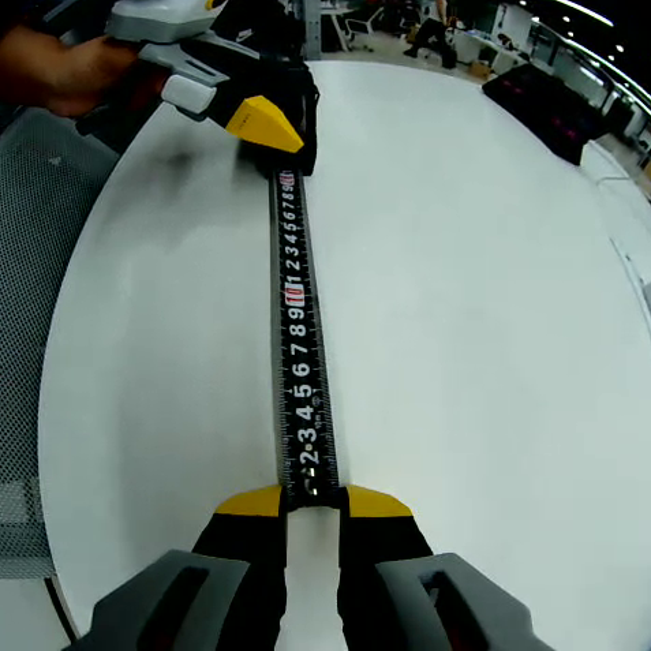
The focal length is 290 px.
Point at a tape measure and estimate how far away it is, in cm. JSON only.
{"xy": [309, 470], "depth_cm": 10.8}
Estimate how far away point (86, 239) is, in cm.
18.8
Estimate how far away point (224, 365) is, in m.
0.15
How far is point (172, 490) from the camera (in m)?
0.12
